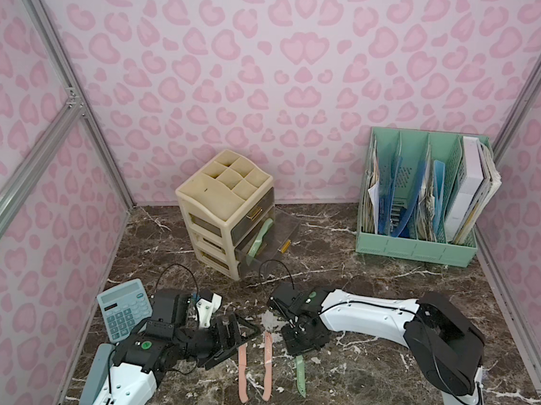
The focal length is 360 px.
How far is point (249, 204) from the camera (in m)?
0.892
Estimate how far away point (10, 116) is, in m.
0.750
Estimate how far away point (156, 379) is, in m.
0.551
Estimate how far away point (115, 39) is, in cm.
86.8
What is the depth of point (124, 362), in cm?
53.9
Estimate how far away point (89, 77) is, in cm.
93.5
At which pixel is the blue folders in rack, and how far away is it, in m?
(389, 179), 0.986 m
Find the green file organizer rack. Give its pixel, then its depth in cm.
(421, 191), 95.2 cm
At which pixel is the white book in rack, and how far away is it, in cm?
(478, 177), 92.5 cm
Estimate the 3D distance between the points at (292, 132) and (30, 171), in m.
0.670
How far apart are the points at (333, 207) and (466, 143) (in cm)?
44.1
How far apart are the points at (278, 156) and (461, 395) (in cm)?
83.0
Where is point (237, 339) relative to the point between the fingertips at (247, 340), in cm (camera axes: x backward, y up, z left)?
9.9, 3.3, 0.8
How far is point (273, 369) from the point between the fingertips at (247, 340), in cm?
15.4
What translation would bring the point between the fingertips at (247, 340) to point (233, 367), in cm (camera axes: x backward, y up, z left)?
-10.9, -10.0, 4.6
